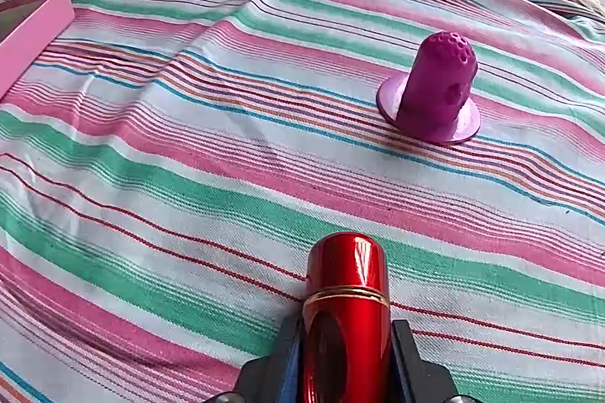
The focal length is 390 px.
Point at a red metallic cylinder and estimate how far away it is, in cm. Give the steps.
Location: (347, 312)
Edge pixels: (302, 352), (389, 352)
Span in pixels = 389 - 302 = 87 px
Real span ≈ 2.4 cm
Distance from the camera = focal length * real span / span in pixels = 390 * 2.4 / 87 = 10.8 cm
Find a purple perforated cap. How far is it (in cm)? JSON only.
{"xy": [428, 102], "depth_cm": 18.0}
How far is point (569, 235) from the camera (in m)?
0.160
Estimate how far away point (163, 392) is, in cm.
10.3
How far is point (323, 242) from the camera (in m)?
0.121
